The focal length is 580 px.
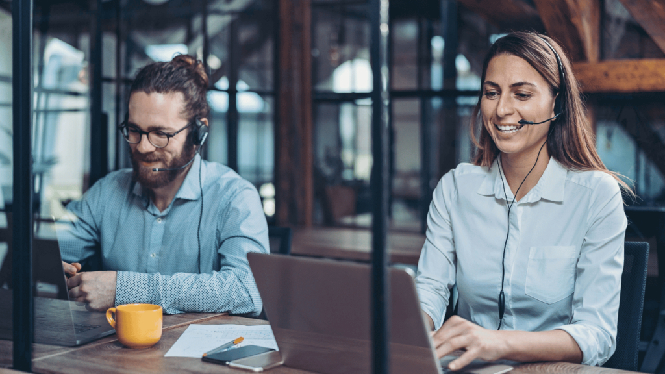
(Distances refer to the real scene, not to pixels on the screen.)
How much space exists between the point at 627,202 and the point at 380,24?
5.00ft

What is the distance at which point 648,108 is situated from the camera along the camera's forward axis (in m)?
4.39

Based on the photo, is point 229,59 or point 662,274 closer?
point 662,274

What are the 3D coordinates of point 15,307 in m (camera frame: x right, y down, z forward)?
(-0.66, 0.25, 1.20)

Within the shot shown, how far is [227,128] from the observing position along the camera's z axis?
246 inches

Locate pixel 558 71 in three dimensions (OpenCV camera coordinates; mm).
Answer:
(626, -319, 1594)

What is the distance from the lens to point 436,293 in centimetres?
164

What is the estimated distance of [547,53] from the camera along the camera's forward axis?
1581 millimetres

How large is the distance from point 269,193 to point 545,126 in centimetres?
511

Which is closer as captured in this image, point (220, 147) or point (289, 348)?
point (289, 348)

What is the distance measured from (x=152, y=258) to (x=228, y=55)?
188 inches

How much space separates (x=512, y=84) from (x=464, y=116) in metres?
4.30

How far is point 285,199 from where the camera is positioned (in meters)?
6.50

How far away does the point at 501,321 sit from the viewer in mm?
1614

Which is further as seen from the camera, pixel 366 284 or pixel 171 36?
pixel 171 36

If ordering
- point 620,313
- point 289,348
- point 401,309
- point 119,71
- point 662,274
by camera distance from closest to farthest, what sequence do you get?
point 401,309
point 289,348
point 620,313
point 662,274
point 119,71

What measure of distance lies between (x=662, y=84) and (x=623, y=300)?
3.06 metres

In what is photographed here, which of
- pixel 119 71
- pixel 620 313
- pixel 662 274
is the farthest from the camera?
pixel 119 71

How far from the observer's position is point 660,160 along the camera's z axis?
462cm

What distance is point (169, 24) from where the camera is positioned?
6.21m

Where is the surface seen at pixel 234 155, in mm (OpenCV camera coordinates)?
(-1076, -344, 6301)

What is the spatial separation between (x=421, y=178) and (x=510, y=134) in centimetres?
461

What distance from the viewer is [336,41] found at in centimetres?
663
